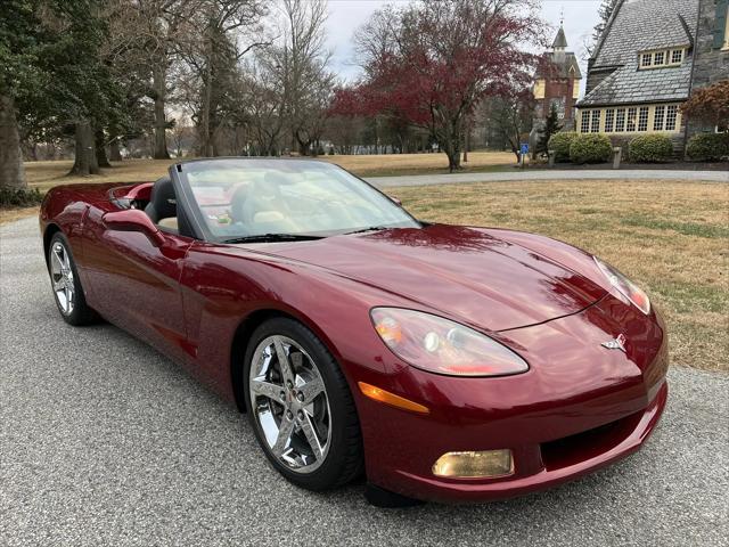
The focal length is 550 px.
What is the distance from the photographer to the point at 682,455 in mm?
2441

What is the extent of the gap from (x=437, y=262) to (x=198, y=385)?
5.37ft

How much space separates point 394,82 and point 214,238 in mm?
24007

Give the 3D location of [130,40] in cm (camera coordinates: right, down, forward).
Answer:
(-742, -738, 1733)

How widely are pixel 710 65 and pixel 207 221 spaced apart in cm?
3323

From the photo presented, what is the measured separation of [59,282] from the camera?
14.5 ft

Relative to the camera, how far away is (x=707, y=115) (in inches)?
985

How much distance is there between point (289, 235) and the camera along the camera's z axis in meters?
2.84

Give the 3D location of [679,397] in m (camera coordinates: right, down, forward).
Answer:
(1.73, 0.68, 3.00)

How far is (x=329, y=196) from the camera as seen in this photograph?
3.36m

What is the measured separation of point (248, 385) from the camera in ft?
7.85

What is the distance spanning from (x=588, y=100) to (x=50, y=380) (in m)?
33.9

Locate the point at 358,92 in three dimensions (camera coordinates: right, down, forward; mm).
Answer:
(-300, -8637, 26156)

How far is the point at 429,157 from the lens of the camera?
166 feet

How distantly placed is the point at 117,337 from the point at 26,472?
1.73 meters

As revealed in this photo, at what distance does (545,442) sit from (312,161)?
8.59 feet

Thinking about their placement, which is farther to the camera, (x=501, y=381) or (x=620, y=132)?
(x=620, y=132)

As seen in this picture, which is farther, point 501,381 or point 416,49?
point 416,49

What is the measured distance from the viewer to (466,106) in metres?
25.6

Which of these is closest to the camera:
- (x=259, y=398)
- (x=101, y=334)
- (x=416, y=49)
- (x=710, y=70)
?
(x=259, y=398)

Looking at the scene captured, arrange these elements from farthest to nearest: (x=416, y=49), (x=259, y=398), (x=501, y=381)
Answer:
(x=416, y=49), (x=259, y=398), (x=501, y=381)

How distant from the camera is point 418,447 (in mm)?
1767
